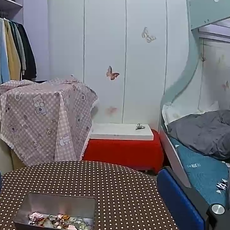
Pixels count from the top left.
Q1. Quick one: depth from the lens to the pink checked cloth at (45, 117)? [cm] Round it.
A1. Depth: 118 centimetres.

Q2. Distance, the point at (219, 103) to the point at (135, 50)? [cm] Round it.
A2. They're about 107 centimetres apart.

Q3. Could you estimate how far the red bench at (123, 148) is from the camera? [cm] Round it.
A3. It's roughly 166 centimetres from the lens.

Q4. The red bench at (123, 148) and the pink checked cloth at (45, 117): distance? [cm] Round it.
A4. ~76 centimetres

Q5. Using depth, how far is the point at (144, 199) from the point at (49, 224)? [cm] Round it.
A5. It comes to 24 centimetres.

